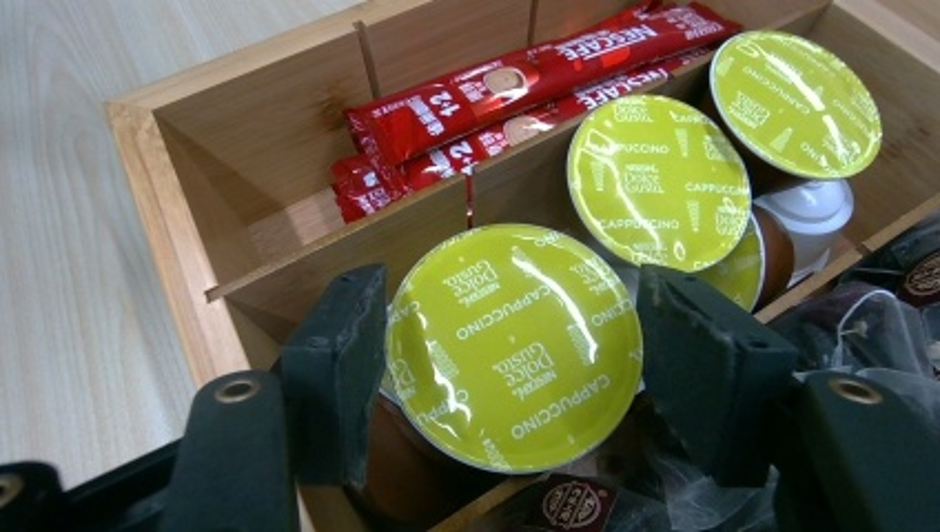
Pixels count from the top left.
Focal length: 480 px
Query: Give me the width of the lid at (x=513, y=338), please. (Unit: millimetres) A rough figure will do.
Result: ~44 mm
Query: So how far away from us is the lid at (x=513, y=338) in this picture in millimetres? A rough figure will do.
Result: ~84 mm
